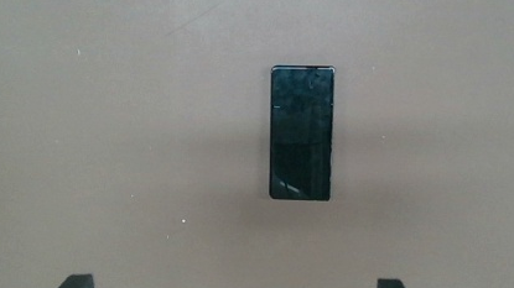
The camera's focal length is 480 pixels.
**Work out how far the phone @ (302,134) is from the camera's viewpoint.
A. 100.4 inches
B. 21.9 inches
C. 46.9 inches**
B. 21.9 inches

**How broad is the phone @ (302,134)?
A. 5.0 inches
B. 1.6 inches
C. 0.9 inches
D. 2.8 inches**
D. 2.8 inches

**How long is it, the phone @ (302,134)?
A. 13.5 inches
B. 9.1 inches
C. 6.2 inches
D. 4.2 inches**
C. 6.2 inches

